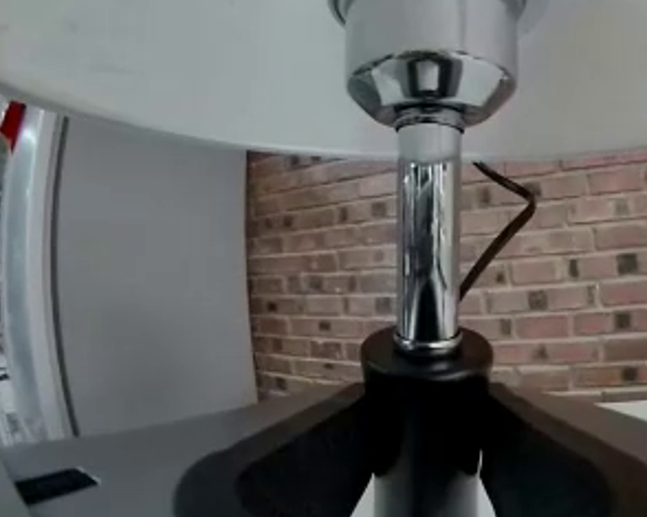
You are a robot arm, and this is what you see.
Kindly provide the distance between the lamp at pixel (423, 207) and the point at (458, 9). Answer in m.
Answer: 0.05m
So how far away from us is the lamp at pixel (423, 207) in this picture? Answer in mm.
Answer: 80mm
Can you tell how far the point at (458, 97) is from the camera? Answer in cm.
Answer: 7cm
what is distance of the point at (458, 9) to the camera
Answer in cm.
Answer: 6cm
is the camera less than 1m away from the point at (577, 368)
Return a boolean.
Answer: true
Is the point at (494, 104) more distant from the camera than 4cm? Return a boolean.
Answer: true
